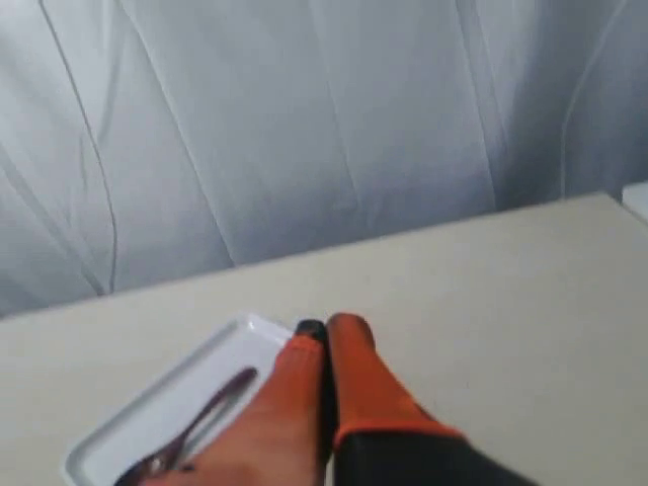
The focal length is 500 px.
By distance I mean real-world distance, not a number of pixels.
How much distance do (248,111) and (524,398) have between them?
0.545 meters

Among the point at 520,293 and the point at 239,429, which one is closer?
the point at 239,429

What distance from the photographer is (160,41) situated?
72.1cm

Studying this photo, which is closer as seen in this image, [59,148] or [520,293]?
[520,293]

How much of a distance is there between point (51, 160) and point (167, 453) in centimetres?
55.0

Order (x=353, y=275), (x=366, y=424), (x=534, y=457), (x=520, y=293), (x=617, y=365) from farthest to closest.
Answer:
1. (x=353, y=275)
2. (x=520, y=293)
3. (x=617, y=365)
4. (x=534, y=457)
5. (x=366, y=424)

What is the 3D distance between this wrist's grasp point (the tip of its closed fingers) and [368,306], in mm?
515

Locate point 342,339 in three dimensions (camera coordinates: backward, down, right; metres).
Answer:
(-0.104, 0.025, 0.004)

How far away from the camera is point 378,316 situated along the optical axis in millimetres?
606

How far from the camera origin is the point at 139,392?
56.2cm

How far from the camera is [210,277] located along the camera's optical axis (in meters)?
0.767

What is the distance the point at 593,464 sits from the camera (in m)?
0.396

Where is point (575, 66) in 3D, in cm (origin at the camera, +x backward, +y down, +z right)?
(-74.4, -23.1, 37.3)

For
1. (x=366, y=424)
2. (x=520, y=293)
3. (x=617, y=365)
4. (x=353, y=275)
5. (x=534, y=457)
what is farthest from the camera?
(x=353, y=275)

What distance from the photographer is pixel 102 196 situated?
0.849 m

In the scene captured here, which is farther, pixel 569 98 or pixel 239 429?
pixel 569 98

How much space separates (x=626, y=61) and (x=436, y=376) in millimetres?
565

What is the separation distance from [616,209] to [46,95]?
845 millimetres

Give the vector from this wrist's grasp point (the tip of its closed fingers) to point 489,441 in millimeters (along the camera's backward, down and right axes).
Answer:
(-312, 154, 141)

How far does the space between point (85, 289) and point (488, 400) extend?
769 mm

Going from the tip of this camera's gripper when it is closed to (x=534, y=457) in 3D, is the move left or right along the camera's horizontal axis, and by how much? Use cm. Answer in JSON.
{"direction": "right", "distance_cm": 17.1}

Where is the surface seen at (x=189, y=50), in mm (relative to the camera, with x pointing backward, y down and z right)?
(-726, -250, -192)

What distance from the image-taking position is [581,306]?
54.8 centimetres

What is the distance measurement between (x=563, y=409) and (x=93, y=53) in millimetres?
738

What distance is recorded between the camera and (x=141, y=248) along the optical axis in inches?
35.43

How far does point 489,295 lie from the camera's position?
597 mm

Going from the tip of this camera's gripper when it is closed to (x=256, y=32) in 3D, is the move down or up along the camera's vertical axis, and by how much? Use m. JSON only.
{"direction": "up", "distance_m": 0.304}
